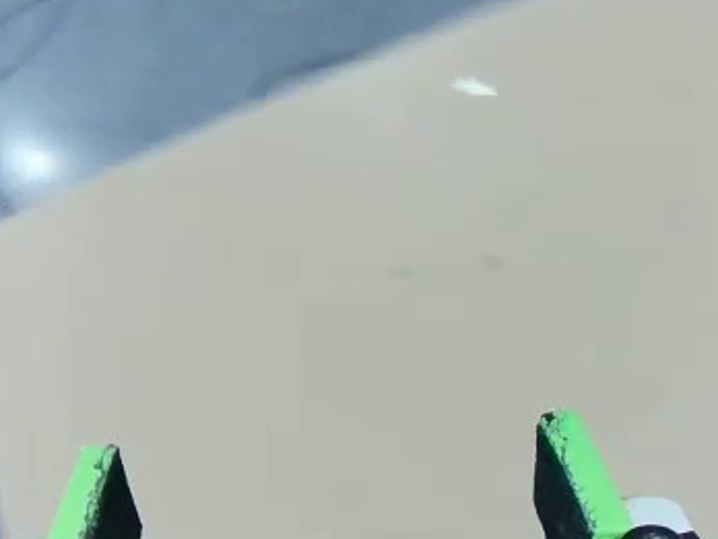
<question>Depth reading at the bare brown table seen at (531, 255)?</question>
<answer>approximately 46.6 cm</answer>
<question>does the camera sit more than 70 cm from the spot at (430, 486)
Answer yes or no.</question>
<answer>no</answer>
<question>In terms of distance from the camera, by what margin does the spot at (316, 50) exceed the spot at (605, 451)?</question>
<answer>approximately 131.4 cm</answer>
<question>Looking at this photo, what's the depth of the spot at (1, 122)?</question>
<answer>approximately 182.8 cm</answer>
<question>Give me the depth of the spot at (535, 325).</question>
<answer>approximately 44.9 cm</answer>
